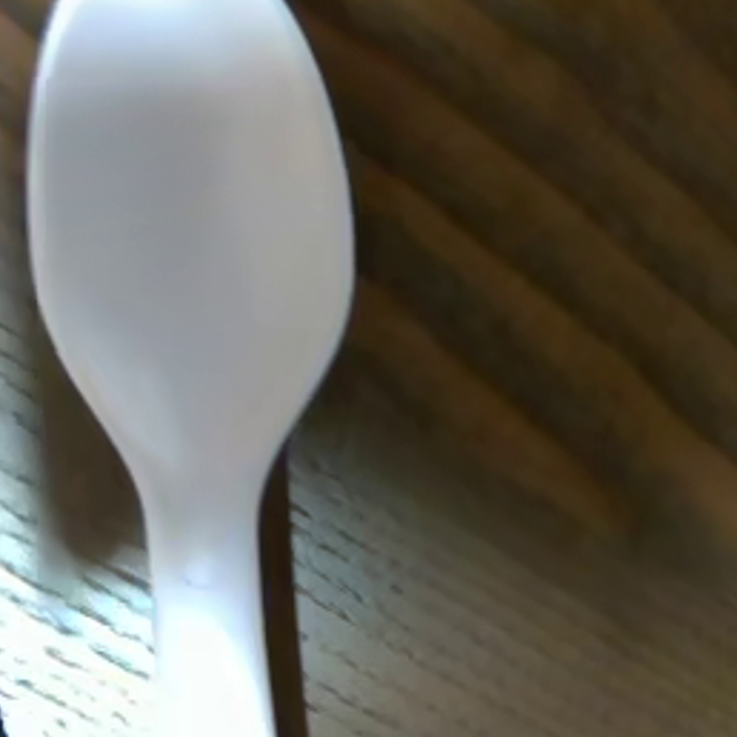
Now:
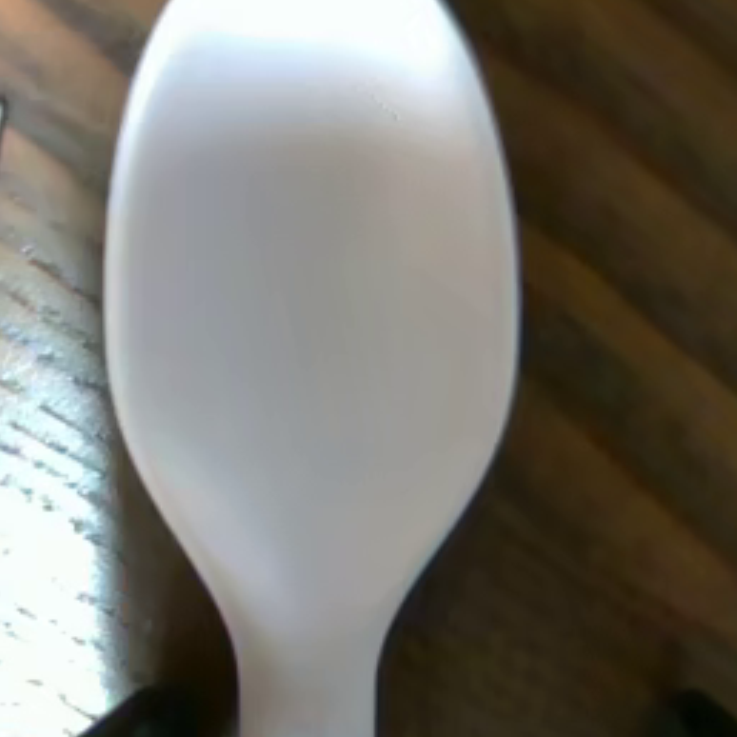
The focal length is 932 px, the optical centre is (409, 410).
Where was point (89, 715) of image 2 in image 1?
[30, 582]
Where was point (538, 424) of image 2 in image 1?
[386, 321]
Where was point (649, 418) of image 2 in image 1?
[475, 314]
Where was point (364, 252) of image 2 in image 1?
[228, 176]
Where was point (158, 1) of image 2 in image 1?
out of view
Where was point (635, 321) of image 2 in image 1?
[457, 235]
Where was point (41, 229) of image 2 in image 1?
out of view
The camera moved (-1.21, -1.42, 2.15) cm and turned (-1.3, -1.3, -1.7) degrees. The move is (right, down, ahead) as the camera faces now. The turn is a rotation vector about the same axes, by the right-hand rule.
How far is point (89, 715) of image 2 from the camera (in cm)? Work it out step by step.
Same point in image 1: (30, 582)
Lens distortion: small
With the camera's turn undone = (30, 582) rotated by (1.3, 1.3, 1.7) degrees = (51, 548)
Shift in y = 548 - 715 = -167 px
Pixels from centre = 548 - 410 = 138 px
Depth = (focal length × move down - pixels from centre × move ahead) / shift = (932 × (-1.42) - 138 × 2.15) / (-167) = (-1323.44 - 296.7) / (-167) = -1620.14 / (-167) = 9.7 cm
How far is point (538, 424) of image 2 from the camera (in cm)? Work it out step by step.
Same point in image 1: (386, 321)
Lens distortion: small
With the camera's turn undone = (386, 321) rotated by (1.3, 1.3, 1.7) degrees = (410, 299)
Shift in x = 410 - 538 = -128 px
Pixels from centre = 410 - 409 = 1 px
Depth = (focal length × move right - pixels from centre × move ahead) / shift = (932 × (-1.21) - 1 × 2.15) / (-128) = (-1127.72 - 2.15) / (-128) = -1129.87 / (-128) = 8.8 cm
